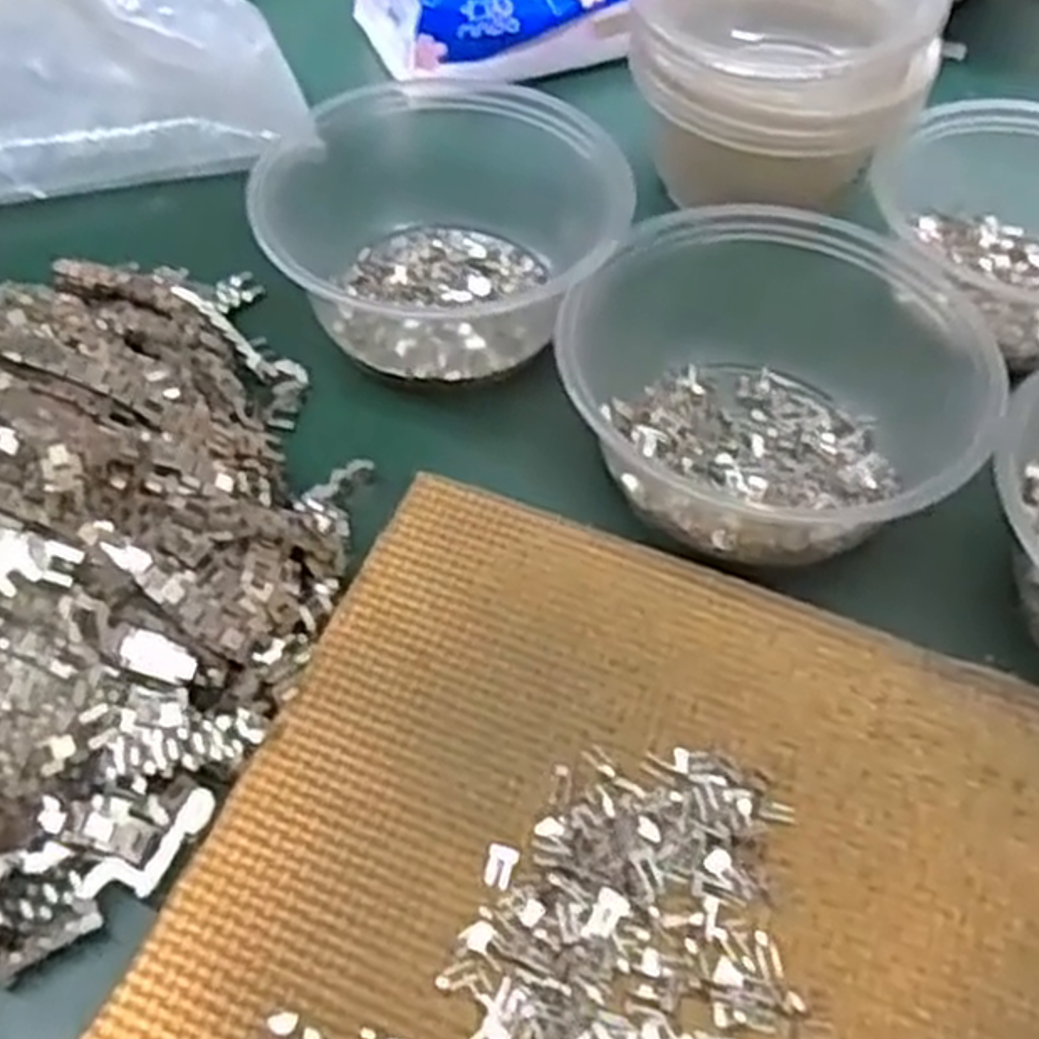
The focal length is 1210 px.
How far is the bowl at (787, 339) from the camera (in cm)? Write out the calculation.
Edges: (557, 370), (1007, 370)
Physical span: about 15.2 cm
Span in pixels = 1007 - 557 = 450 px
Distance = focal length * physical span / span in pixels = 1210 * 15.2 / 450 = 40.9 cm
